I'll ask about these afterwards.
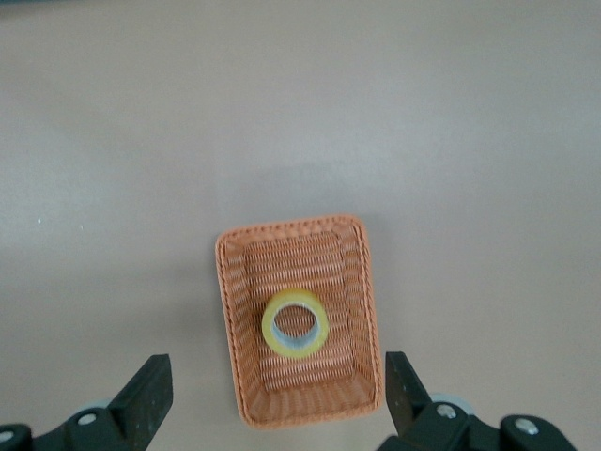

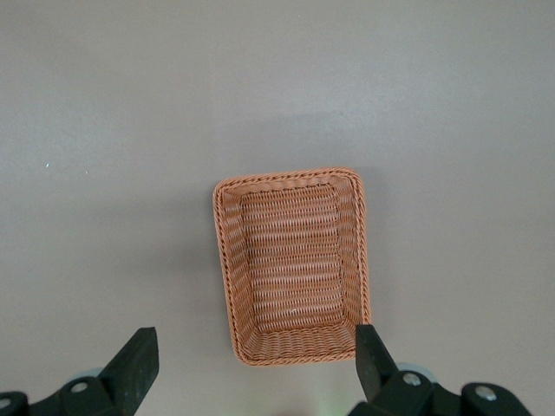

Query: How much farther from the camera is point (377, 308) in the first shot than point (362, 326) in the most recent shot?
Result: 20.1 inches
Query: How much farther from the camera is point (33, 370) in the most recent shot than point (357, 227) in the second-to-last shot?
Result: 4.3 inches
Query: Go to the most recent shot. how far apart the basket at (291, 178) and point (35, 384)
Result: 26.9 inches
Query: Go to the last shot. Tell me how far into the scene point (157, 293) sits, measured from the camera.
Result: 25.4 inches
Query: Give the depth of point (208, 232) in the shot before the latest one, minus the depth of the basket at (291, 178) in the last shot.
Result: 3.7 inches
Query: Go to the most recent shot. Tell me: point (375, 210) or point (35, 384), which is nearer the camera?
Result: point (375, 210)
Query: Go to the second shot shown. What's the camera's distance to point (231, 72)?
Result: 22.2 inches
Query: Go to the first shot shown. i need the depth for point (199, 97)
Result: 24.3 inches
